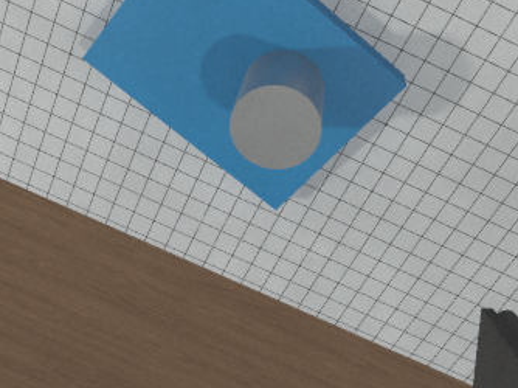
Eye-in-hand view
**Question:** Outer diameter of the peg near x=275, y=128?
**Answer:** About 5.2 cm

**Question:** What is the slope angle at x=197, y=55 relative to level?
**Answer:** About 0 deg

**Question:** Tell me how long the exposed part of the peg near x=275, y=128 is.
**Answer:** About 6.2 cm

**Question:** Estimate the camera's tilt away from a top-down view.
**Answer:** About 30 deg

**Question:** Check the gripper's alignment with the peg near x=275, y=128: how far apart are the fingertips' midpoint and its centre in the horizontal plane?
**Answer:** About 8.4 cm

